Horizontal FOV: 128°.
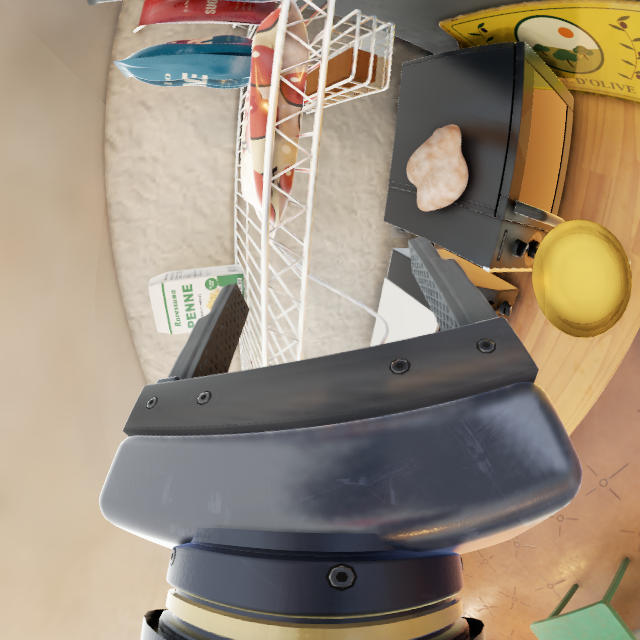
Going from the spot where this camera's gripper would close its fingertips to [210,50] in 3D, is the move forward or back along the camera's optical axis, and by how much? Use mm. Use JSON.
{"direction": "forward", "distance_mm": 64}

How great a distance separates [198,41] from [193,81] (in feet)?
0.193

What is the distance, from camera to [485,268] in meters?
0.447

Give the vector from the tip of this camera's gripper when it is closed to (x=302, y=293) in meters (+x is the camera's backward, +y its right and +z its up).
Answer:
(-0.092, -0.017, -0.001)

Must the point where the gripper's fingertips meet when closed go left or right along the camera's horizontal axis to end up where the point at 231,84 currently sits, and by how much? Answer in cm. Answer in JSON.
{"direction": "left", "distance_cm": 11.8}

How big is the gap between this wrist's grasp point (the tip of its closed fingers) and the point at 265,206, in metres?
0.082

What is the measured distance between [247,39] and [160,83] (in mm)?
127

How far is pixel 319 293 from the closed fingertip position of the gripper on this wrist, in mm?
663

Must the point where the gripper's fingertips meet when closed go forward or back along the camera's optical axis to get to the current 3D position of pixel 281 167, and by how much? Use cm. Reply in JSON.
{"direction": "forward", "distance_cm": 4.7}

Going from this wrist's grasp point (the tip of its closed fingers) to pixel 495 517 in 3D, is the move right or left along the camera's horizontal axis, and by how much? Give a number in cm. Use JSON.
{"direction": "right", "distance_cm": 2.5}

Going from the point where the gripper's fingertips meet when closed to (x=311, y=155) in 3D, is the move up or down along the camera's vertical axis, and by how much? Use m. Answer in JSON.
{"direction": "up", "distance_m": 0.097}

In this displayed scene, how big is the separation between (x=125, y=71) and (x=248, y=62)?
17.1cm

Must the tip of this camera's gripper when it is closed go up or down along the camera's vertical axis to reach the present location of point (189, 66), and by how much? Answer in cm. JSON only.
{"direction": "up", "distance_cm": 28.2}

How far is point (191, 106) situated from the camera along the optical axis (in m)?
0.442

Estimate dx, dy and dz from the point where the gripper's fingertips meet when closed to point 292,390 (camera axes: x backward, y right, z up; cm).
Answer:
(9.0, -0.8, -4.0)

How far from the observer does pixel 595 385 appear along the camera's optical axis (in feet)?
1.403

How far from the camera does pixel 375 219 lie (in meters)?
0.761

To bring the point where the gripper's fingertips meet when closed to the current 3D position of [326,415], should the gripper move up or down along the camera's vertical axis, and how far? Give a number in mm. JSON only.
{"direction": "down", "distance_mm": 43}

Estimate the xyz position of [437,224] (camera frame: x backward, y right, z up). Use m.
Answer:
(-0.537, 0.243, 0.197)

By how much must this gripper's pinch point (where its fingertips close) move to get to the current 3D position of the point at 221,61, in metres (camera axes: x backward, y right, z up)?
(-0.079, -0.121, 0.290)
